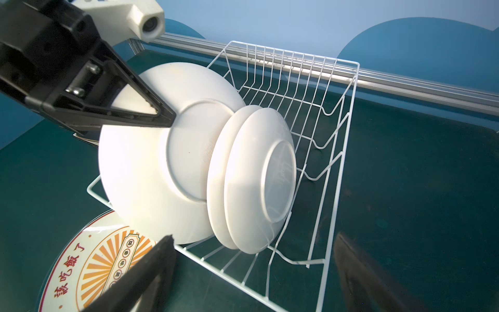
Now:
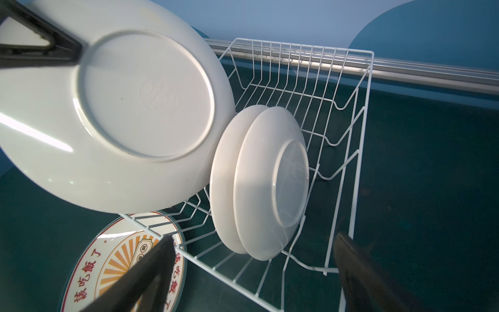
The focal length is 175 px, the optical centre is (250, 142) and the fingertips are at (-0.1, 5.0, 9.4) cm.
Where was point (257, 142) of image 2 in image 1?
[249, 141]
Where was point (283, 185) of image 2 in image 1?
[271, 183]
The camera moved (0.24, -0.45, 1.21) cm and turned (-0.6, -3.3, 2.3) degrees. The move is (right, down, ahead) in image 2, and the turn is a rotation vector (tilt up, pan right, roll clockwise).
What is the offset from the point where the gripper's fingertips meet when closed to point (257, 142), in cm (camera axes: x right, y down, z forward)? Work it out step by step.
In image 1: (249, 141)
Lens distortion: small
Corrected for the turn = (249, 141) rotated by (0.6, 3.3, -2.3) degrees = (259, 139)
Disparity in y = 139 - 142 = -3 px, too small to triangulate
Depth by eye ~ 19.8 cm
Right of the camera = (x - centre x) * depth / focal length = (257 - 250) * 19.8 / 175 = 0.8 cm
Down from the camera = (y - centre y) * depth / focal length = (142 - 142) * 19.8 / 175 = 0.0 cm
Offset = (right, down, depth) - fingertips = (0.8, 0.0, 19.8) - (-0.1, 5.0, 9.4) = (0.9, -5.0, 10.4) cm
Between the fingers? no
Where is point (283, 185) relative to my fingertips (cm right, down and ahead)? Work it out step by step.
In image 1: (271, 183)
Lens distortion: small
Corrected for the turn = (271, 183) rotated by (0.6, 3.3, -2.3) degrees = (283, 180)
Disparity in y = 180 - 185 = -5 px, too small to triangulate
Depth by eye ~ 21.6 cm
Right of the camera ~ 4.0 cm
Down from the camera ~ 5.0 cm
Offset = (right, down, depth) - fingertips = (4.0, 5.0, 21.6) - (-0.1, 5.0, 9.4) = (4.1, 0.0, 12.2) cm
Between the fingers? no
